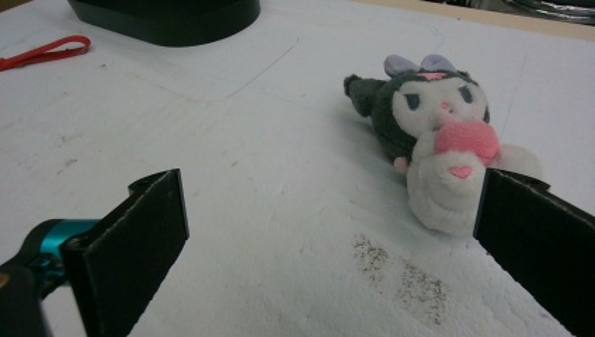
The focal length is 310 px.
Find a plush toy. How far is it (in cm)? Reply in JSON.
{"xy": [427, 106], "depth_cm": 16.0}
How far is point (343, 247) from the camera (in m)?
0.16
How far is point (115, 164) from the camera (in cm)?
22.1
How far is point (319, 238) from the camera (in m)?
0.17
